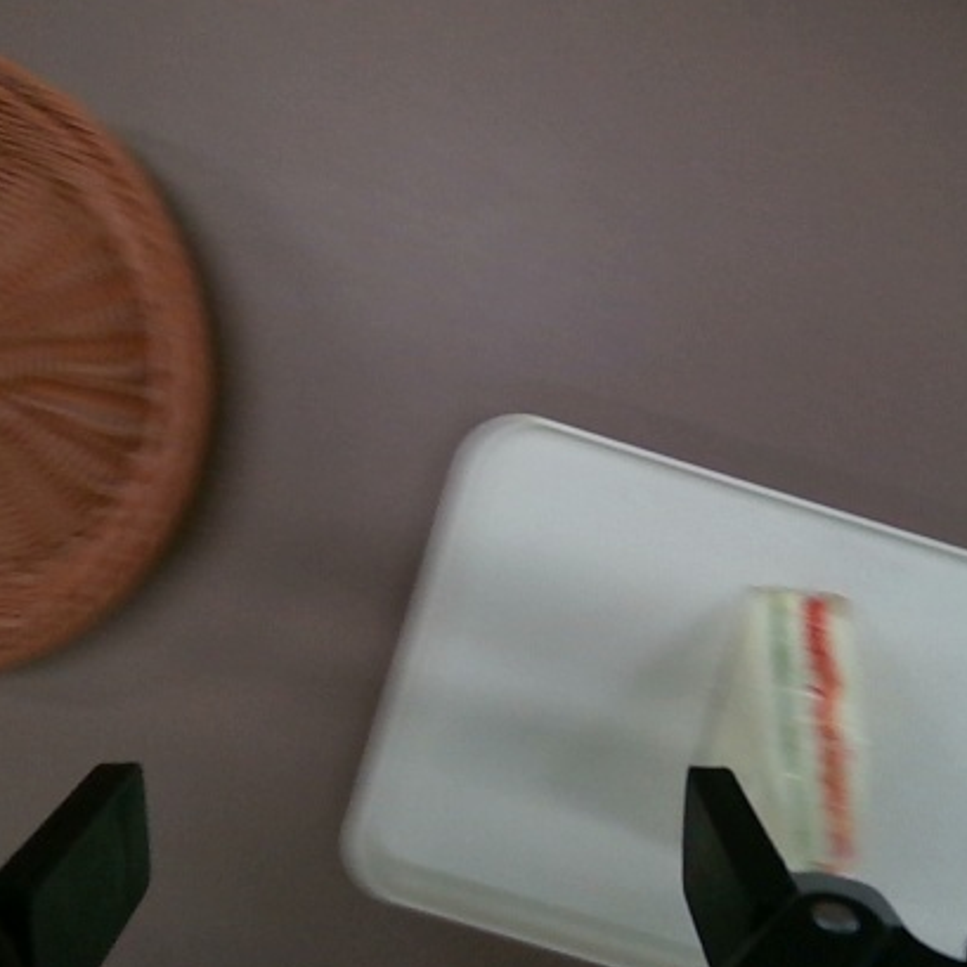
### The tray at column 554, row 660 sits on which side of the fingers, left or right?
Right.

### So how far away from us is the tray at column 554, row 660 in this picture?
46.7 cm.

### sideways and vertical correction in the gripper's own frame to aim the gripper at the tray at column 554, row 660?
4.6 cm to the right, 8.8 cm down.

